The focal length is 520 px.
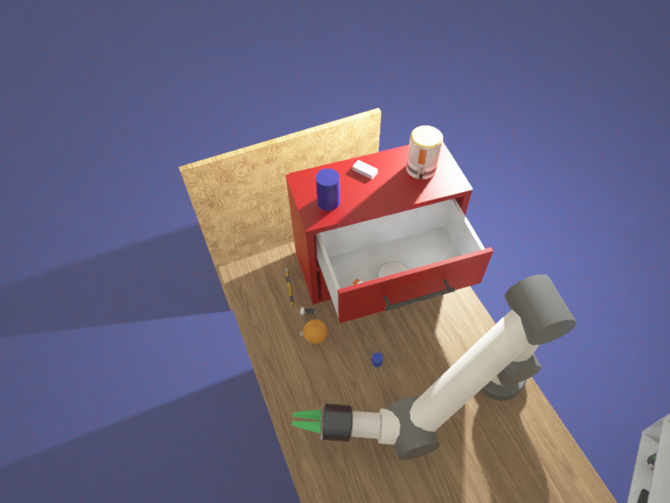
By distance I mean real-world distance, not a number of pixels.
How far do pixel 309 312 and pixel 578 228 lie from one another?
64.17 inches

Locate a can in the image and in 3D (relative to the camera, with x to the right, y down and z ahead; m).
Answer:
[424,152], at (0.203, -0.226, 1.185)

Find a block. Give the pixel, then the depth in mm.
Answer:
(365, 169), 1267 mm

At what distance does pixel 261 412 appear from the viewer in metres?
1.968

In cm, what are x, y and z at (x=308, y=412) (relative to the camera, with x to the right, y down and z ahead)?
(-5.9, 36.2, 116.9)

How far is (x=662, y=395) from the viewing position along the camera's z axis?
1.983 m

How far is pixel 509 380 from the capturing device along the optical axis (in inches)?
46.52

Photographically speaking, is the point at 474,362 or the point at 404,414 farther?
the point at 404,414

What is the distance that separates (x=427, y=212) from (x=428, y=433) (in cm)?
52.2

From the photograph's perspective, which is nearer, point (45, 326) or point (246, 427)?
point (246, 427)

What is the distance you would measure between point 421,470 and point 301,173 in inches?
29.60

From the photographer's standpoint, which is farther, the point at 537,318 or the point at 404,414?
the point at 404,414

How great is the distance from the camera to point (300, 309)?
1.399 metres

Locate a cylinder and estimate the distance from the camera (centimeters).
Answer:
[327, 189], 115.0 centimeters

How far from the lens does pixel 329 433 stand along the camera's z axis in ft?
3.675

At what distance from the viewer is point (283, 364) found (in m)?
1.340

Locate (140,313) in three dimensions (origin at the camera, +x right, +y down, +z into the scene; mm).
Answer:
(-832, 267, 2222)

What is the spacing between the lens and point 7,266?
2378mm

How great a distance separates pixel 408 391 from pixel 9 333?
178.0 cm

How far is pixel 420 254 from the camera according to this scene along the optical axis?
4.329 feet
